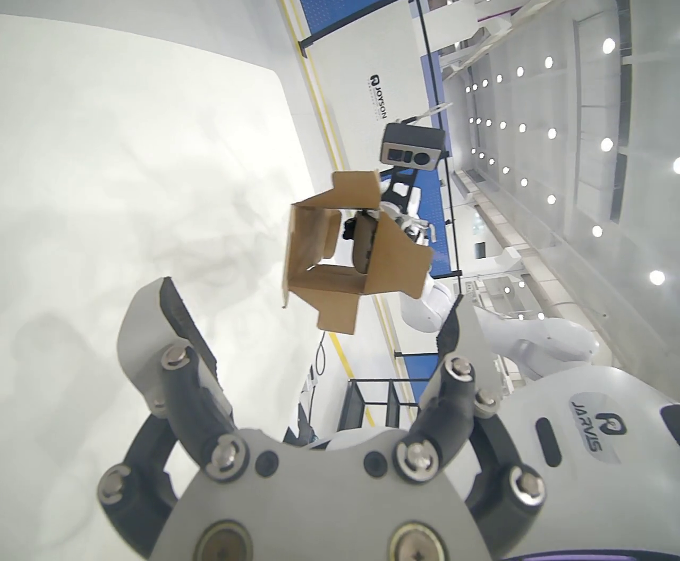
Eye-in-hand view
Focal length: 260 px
The surface at [136, 448] is at a depth of 7.5 cm.
The camera is separated from the surface at [518, 134] by 481.5 cm.
In this photo, of the surface at [316, 41] and the surface at [428, 158], the one closer to the camera is the surface at [428, 158].
Of the surface at [240, 353] and the surface at [501, 105], the more remote from the camera is the surface at [501, 105].
The estimated distance from the surface at [316, 41] to the surface at [240, 353] is 323.5 cm.
From the look of it, the surface at [532, 440] is 34.1 cm from the camera.
Between the surface at [532, 440] and the surface at [428, 158], the distance is 41.0 cm.
